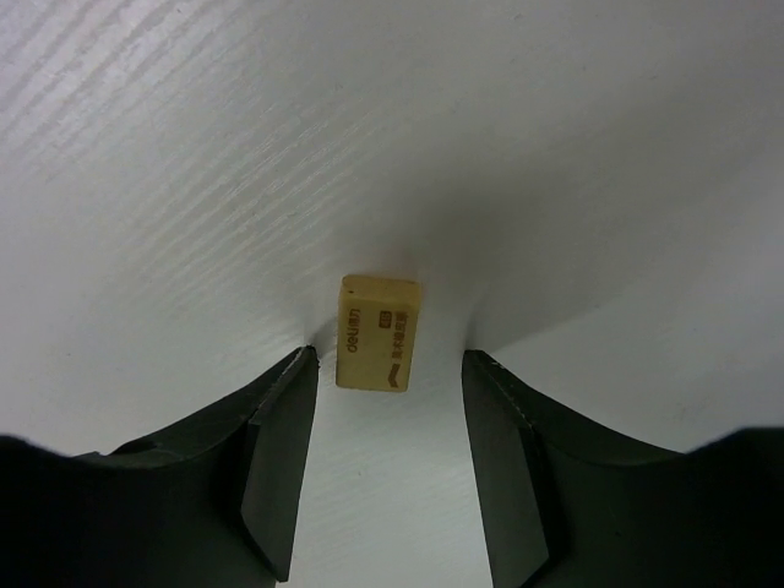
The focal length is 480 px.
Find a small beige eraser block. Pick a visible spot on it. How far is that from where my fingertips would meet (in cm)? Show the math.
Where the fingertips would meet: pixel (388, 359), depth ≈ 14.9 cm
Small beige eraser block: pixel (380, 306), depth ≈ 13.0 cm
Ahead = object depth - fingertip depth = 13.0 - 14.9 = -1.9 cm
Right of the fingertips ≈ -0.2 cm
Down from the fingertips ≈ -1.7 cm
Straight-line distance = √(ahead² + right² + down²) = √((-1.9)² + (-0.2)² + (-1.7)²) = 2.6 cm
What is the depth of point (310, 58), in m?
0.109
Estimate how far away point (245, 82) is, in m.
0.112
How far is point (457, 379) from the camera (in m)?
0.156
